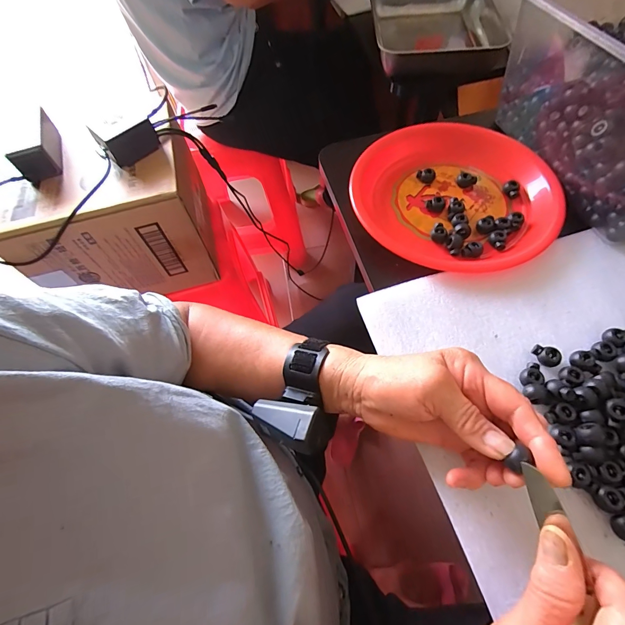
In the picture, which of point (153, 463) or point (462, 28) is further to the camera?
point (462, 28)

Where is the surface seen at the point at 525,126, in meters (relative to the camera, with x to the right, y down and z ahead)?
(0.266, -0.233, 0.431)

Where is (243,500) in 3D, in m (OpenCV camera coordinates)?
(-0.051, 0.139, 0.256)

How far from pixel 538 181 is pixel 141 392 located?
42.2 centimetres

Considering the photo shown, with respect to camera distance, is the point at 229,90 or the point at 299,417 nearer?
the point at 299,417

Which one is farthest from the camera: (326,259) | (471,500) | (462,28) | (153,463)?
(326,259)

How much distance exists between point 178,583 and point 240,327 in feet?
0.689

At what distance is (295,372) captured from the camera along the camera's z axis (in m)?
0.300

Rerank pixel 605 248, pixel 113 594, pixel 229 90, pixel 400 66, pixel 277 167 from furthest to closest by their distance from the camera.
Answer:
1. pixel 277 167
2. pixel 229 90
3. pixel 400 66
4. pixel 605 248
5. pixel 113 594

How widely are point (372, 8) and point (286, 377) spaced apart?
0.718m

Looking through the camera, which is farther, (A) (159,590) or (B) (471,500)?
(B) (471,500)

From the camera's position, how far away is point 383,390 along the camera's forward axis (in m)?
0.253

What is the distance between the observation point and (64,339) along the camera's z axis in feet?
0.679

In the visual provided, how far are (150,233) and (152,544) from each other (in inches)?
18.78

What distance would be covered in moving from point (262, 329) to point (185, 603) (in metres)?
0.214

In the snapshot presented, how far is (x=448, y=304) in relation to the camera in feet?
1.111

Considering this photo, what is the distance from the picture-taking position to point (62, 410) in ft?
0.598

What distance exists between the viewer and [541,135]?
40.7 cm

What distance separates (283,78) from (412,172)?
0.566 m

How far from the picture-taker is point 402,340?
1.066 feet

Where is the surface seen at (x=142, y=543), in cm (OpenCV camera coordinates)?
(-9.2, 12.4, 18.6)

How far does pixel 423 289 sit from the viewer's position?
0.347 m

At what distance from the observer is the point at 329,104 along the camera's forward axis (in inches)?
33.38
